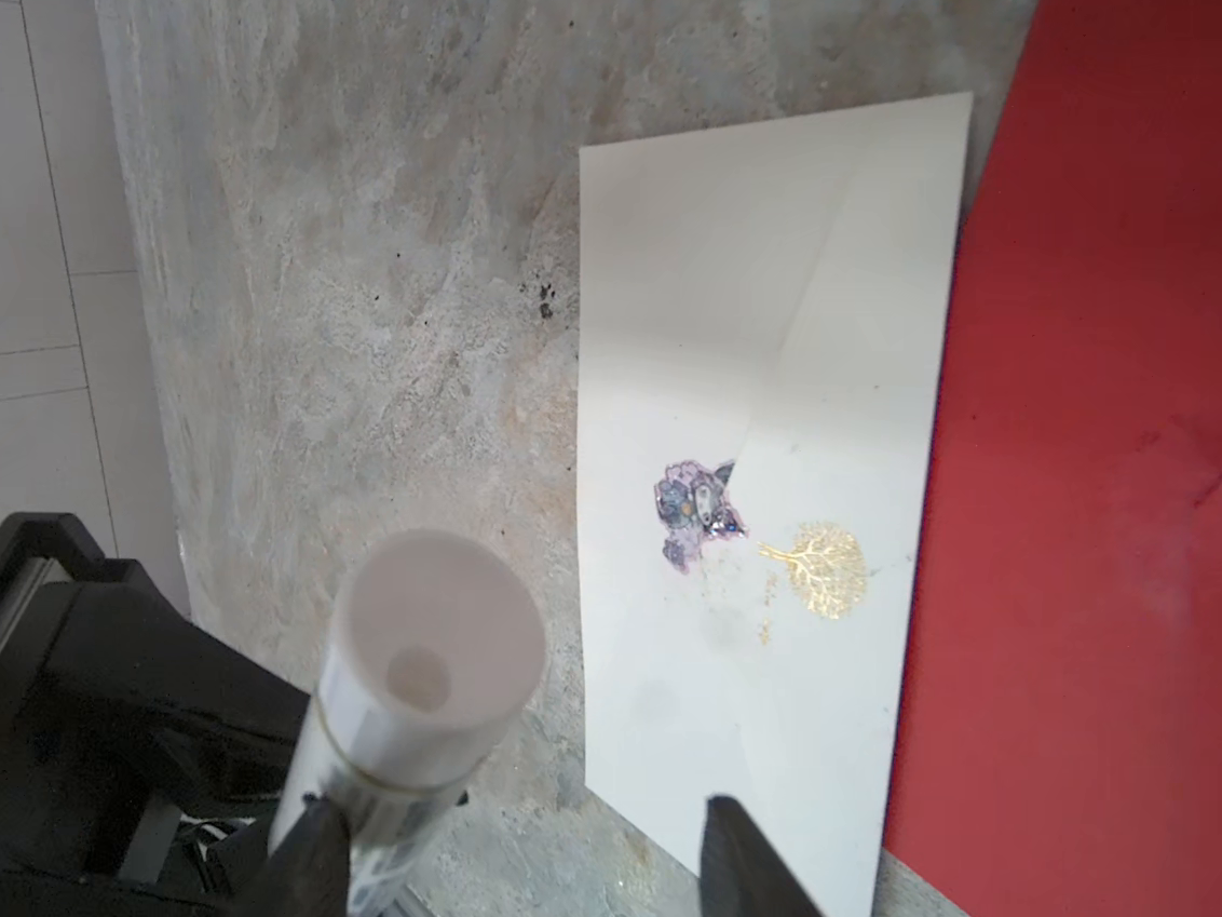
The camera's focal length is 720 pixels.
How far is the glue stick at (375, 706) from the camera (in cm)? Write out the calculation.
Physical size ~ 2.1 cm
Edges: (321, 669), (472, 771)
Size in pixels = sqrt((472 - 321)**2 + (771 - 669)**2) = 182 px
Distance from the camera = focal length * physical size / size in pixels = 720 * 2.1 / 182 = 8.3 cm
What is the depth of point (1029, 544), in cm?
15.3
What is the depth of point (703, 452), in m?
0.213
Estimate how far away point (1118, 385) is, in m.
0.137
